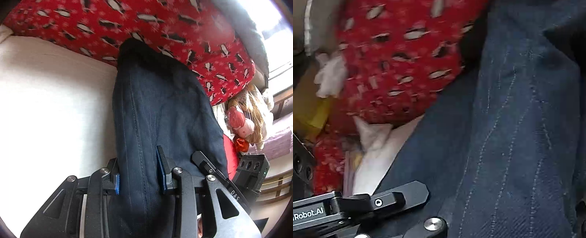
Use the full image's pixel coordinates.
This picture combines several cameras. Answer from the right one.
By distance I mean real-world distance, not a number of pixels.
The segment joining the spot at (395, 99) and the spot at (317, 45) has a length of 24 centimeters.
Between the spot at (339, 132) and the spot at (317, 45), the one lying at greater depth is the spot at (339, 132).
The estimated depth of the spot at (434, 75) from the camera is 47 centimeters.
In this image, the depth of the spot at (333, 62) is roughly 75 centimeters.
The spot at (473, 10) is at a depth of 31 centimeters.
